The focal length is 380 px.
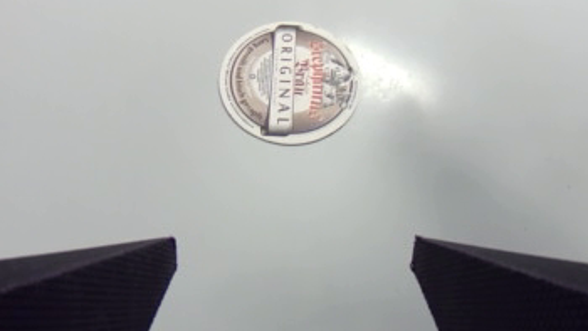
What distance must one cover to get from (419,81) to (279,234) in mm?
155

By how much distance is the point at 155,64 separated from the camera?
0.901 ft

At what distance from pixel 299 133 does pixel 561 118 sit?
232 millimetres

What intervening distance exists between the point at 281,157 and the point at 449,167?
0.120 metres

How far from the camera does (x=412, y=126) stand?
26.6 cm

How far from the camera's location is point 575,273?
5.3 cm

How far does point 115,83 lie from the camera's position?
26.9cm

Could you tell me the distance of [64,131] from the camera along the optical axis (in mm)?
257

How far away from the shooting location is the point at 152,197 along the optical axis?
0.802 ft

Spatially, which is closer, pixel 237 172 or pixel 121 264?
pixel 121 264

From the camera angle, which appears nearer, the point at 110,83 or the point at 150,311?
the point at 150,311

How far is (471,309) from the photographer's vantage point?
0.077 meters

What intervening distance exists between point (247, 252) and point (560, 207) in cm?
24.2

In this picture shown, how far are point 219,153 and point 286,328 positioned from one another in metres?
0.123

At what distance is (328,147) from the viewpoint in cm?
25.9

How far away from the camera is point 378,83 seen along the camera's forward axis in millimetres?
276

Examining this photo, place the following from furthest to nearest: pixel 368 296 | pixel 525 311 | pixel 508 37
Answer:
pixel 508 37 → pixel 368 296 → pixel 525 311

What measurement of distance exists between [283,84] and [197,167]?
85mm

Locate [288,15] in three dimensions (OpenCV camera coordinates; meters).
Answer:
(-0.005, -0.120, 0.292)

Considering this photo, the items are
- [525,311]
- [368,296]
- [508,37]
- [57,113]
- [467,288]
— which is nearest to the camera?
[525,311]

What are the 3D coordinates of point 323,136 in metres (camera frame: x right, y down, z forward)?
(0.020, -0.019, 0.260)

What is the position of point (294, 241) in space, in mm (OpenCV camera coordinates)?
(1, 48, 240)

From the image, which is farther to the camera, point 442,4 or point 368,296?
point 442,4
